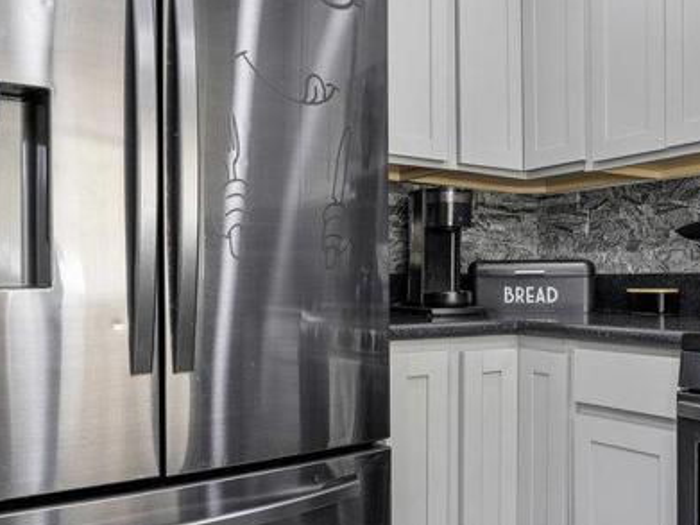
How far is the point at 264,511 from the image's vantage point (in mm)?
1526

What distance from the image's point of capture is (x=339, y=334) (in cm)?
166

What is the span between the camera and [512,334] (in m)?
2.14

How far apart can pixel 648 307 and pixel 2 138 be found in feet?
6.25

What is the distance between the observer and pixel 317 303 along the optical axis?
163cm

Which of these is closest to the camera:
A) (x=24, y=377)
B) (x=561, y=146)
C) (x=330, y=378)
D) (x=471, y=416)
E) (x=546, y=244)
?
(x=24, y=377)

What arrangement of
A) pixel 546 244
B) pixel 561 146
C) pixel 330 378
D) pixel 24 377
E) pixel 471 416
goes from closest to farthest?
pixel 24 377
pixel 330 378
pixel 471 416
pixel 561 146
pixel 546 244

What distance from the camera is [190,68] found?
1.49 metres

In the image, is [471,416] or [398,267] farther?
[398,267]

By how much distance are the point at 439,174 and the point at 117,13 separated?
4.53 ft

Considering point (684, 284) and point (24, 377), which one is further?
point (684, 284)

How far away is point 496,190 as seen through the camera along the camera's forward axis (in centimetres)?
285

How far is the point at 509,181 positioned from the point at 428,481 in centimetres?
120

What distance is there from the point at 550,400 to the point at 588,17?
1.24 meters

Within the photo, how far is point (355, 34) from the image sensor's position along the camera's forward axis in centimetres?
170

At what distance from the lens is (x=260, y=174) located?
157 centimetres

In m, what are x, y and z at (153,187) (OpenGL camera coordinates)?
(-0.33, 0.13, -1.46)

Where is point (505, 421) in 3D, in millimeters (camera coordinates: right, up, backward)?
(463, -463, -2128)

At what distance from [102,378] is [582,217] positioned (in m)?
1.93

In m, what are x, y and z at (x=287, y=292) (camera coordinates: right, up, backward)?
(-0.11, -0.06, -1.59)

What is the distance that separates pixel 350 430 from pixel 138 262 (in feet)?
1.86

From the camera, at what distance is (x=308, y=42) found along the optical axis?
164cm

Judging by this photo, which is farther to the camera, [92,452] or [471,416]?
[471,416]
